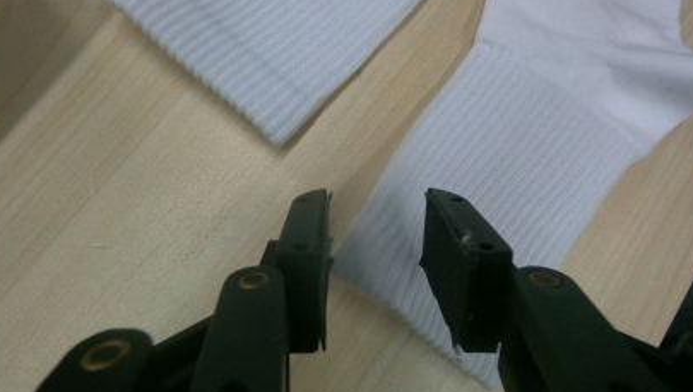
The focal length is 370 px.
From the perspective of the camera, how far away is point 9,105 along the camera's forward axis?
11.3 cm

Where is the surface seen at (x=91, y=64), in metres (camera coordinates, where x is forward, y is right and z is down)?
(0.118, -0.083, -0.043)

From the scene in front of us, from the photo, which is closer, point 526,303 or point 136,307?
point 526,303

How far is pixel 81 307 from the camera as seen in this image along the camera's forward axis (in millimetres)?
111

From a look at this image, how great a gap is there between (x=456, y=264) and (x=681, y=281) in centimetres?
12.8

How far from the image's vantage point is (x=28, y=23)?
0.12 meters

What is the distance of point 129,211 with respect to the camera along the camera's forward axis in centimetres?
11.6

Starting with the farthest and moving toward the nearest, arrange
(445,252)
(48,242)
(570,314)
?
(48,242)
(445,252)
(570,314)

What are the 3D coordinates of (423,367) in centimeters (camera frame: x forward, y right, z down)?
(12.6, 2.6, 5.8)

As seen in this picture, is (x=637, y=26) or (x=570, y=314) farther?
(x=637, y=26)

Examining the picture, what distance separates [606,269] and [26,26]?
21.7cm

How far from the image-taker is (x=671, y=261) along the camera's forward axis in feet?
0.48

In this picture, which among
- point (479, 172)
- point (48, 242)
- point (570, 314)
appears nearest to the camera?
point (570, 314)

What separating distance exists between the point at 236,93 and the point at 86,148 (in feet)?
0.17

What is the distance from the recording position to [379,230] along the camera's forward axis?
0.13 metres

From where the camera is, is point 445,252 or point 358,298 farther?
point 358,298

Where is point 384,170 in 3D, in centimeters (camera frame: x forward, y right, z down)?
(13.1, 1.3, -0.9)

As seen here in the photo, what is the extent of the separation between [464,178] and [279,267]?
8.7 cm

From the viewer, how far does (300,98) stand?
0.420ft

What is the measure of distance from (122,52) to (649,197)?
200 millimetres

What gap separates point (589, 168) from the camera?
144mm

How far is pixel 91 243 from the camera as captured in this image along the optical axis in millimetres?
113

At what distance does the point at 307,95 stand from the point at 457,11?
0.223ft
